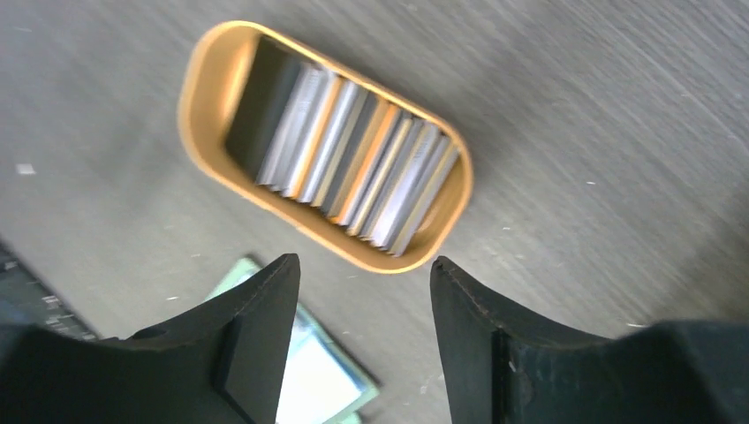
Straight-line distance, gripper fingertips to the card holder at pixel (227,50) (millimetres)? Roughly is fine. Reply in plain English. Distance is 182 millimetres.
